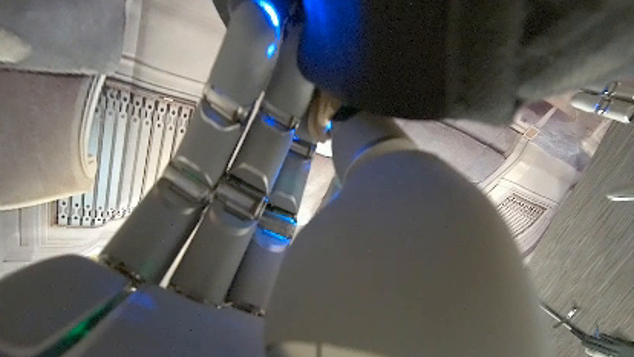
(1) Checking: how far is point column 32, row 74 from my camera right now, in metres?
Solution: Somewhere near 0.349 m.
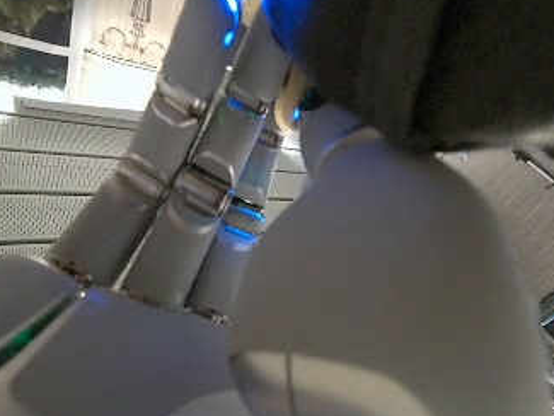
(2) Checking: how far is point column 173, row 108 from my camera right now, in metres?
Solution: Somewhere near 0.098 m.
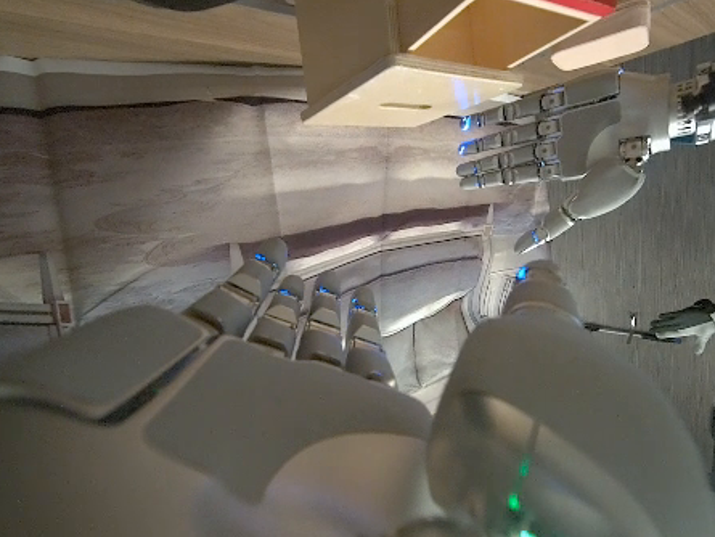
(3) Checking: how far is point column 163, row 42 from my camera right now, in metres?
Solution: Somewhere near 0.414 m.
